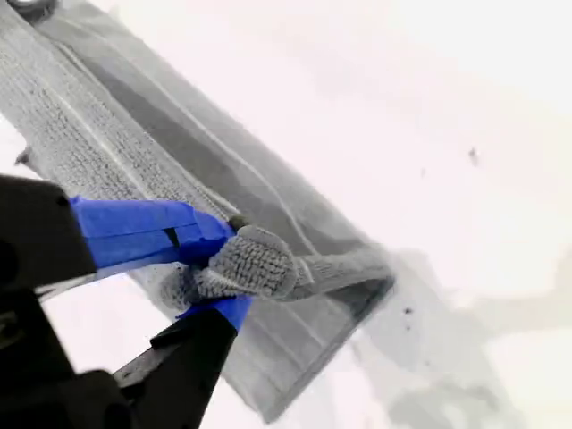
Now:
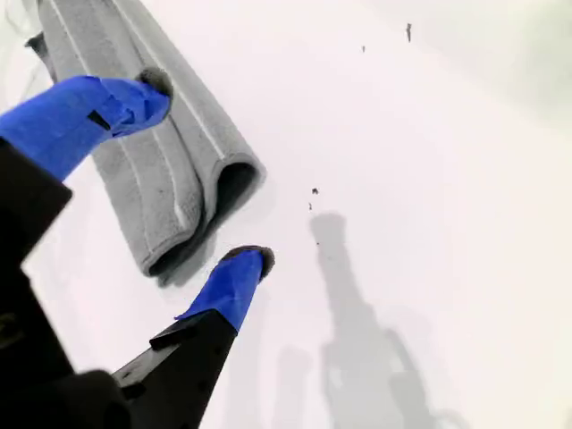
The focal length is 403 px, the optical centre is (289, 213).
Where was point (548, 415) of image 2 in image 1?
out of view
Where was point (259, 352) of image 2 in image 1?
[359, 416]
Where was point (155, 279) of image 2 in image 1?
hidden
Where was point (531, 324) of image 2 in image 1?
out of view
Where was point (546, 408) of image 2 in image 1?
out of view
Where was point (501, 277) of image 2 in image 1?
out of view
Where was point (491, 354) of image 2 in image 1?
out of view
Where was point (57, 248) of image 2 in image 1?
[90, 332]
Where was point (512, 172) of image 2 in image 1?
out of view
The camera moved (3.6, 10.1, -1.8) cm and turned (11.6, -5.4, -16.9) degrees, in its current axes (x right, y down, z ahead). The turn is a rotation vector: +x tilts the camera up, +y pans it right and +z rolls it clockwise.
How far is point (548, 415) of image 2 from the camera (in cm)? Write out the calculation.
Match in image 1: out of view, so can't triangulate
Depth by eye ≈ 15.1 cm
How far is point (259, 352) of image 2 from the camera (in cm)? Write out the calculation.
Match in image 1: (359, 416)
Lens distortion: small
Without the rotation = (359, 416) rotated by (-11.6, 5.4, 16.9) degrees = (326, 555)
Parallax in y = 555 - 352 = 203 px
Pixels from centre = 555 - 213 = 342 px
Depth = (focal length · move down - pixels from centre · move ahead) / parallax = (403 · 10.1 - 342 · (-1.8)) / 203 = (4070.3 - (-615.6)) / 203 = 4685.9 / 203 = 23.1 cm
